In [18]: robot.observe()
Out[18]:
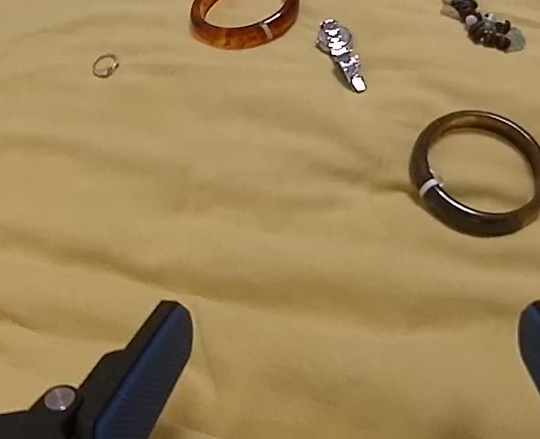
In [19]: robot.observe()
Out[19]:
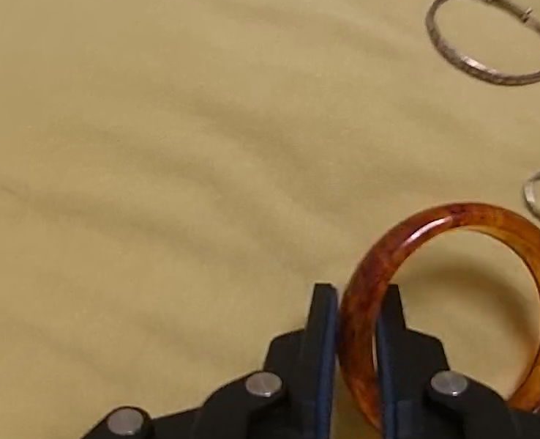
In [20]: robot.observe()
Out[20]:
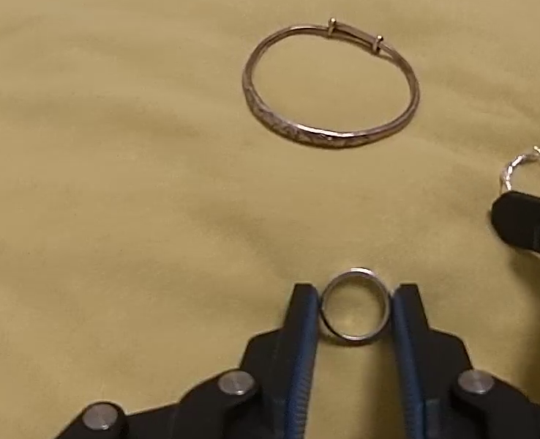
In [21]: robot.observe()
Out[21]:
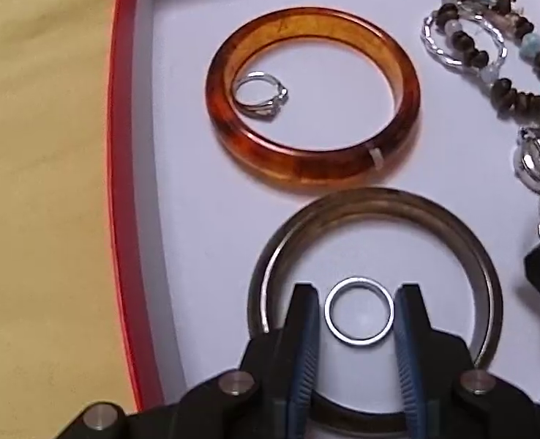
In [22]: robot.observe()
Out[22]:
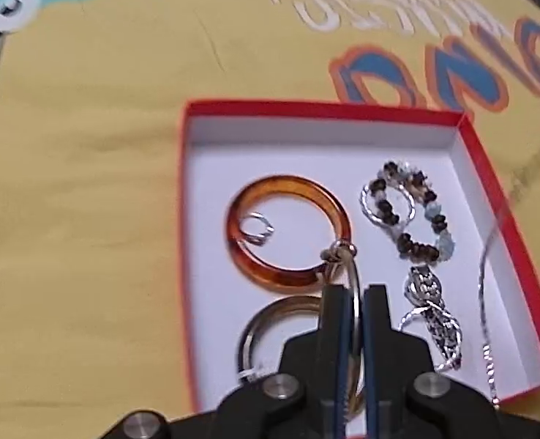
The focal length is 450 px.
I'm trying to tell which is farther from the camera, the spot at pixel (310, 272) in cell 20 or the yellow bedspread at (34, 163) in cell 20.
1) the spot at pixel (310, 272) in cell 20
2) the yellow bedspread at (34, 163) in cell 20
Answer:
2
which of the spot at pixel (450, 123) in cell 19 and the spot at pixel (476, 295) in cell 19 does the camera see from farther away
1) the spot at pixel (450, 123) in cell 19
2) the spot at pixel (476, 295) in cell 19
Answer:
1
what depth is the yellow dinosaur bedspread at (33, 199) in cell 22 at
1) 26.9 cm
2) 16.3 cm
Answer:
1
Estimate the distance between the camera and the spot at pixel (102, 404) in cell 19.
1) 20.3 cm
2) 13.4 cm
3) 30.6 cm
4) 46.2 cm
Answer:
2
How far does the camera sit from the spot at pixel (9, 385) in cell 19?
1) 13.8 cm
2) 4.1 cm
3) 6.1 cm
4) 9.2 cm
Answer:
1
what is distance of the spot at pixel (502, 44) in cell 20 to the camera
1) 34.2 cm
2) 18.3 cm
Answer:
2
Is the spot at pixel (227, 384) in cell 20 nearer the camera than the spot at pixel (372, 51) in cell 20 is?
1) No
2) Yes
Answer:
2
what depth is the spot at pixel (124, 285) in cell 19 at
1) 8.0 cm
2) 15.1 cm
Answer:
2
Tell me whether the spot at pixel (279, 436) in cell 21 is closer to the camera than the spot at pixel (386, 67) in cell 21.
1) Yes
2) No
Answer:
1
